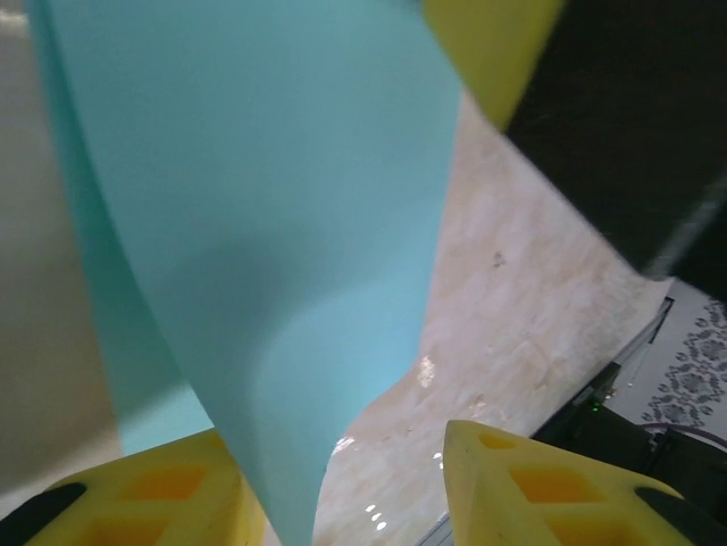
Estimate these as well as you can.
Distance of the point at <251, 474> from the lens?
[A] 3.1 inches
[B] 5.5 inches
[A] 3.1 inches
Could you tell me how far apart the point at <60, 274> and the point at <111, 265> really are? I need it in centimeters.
0.8 centimeters.
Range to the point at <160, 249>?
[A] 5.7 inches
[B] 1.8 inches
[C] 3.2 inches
[C] 3.2 inches
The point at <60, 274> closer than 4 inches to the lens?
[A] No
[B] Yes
[B] Yes
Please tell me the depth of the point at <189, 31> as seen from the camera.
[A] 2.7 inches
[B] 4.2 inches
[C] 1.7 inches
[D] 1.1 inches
[A] 2.7 inches
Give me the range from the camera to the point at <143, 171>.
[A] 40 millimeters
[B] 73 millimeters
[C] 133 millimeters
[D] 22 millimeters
[B] 73 millimeters
